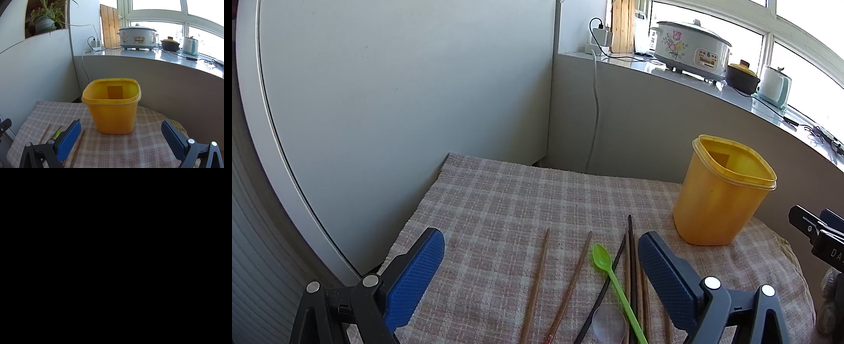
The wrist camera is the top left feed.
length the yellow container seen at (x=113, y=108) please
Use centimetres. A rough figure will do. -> I make the yellow container seen at (x=113, y=108) about 17 cm.
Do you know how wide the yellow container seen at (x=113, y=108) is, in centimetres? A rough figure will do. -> Approximately 12 cm.
